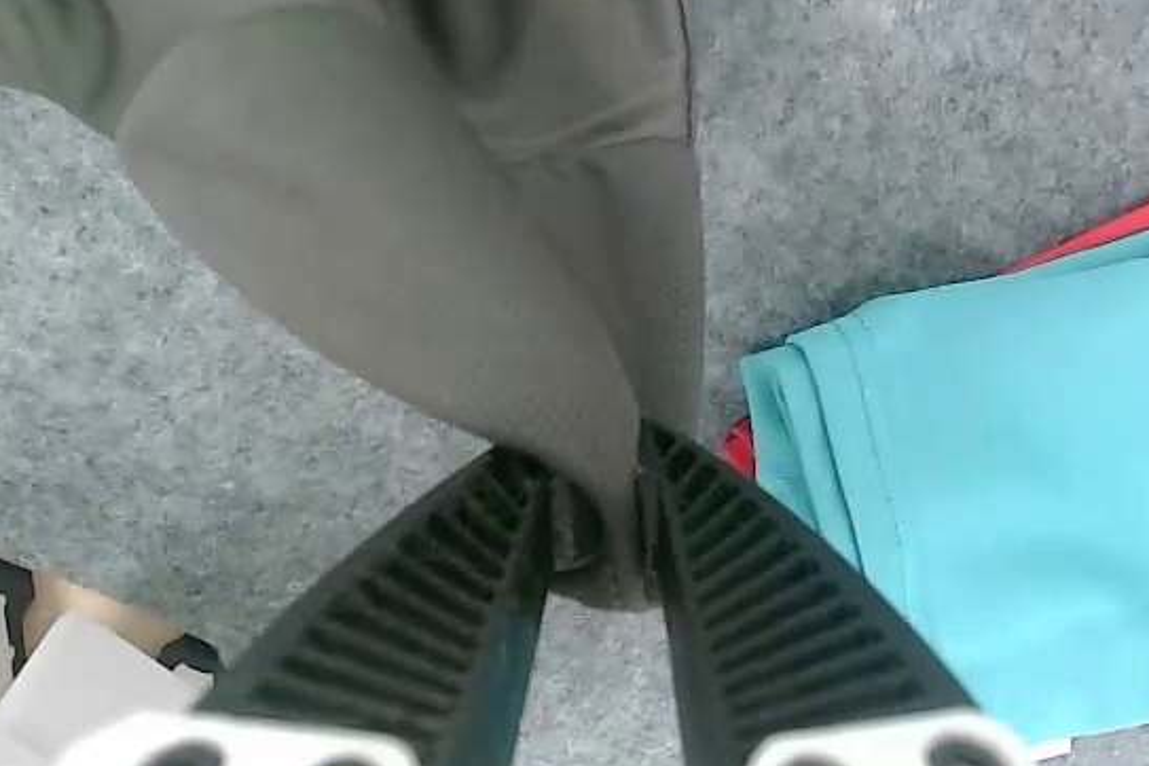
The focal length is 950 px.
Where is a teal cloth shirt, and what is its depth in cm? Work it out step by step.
Position in the image: (1061, 453)
Edge pixels: (1014, 276), (1121, 727)
Apparent span = √((1121 - 1014)² + (727 - 276)²) = 464 px
True span ≈ 13.5 cm
Distance = focal length × true span / apparent span = 950 × 13.5 / 464 = 27.6 cm
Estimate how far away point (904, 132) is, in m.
0.270
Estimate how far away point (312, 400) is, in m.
0.252
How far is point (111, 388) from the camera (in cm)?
24.0
